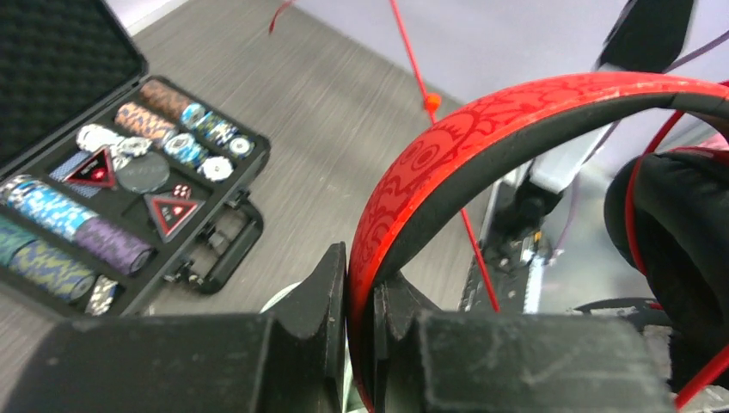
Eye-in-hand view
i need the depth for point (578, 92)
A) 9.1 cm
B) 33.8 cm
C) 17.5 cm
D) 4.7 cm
A
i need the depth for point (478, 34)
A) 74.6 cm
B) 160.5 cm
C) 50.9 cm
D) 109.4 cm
A
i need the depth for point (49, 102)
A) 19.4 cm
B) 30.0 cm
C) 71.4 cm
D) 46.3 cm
D
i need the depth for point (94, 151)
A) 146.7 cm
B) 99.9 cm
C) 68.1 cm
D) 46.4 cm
D
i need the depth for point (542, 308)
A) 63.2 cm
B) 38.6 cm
A
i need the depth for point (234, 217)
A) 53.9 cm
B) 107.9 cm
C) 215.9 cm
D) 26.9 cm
A
